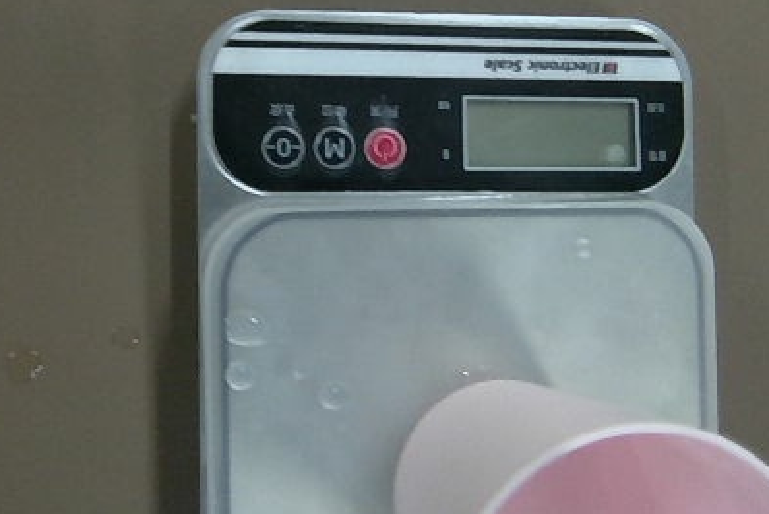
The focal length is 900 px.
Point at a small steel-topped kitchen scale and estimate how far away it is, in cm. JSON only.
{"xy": [446, 200], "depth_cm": 24.9}
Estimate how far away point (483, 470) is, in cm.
17.3
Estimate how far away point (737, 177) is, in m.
0.30
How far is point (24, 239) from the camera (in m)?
0.26
